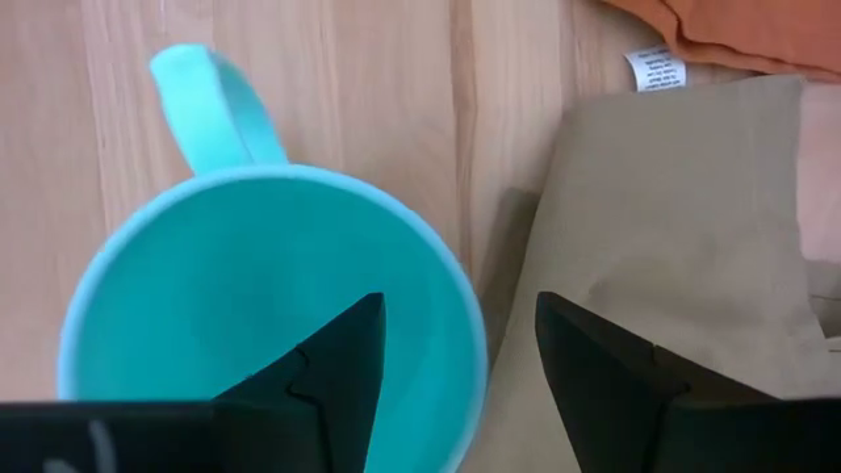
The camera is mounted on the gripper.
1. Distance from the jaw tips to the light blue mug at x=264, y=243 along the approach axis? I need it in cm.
2.1 cm from the fingertips.
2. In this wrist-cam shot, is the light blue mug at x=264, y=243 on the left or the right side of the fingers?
Looks like left.
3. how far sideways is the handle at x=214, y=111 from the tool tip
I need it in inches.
2.2 in left, roughly.
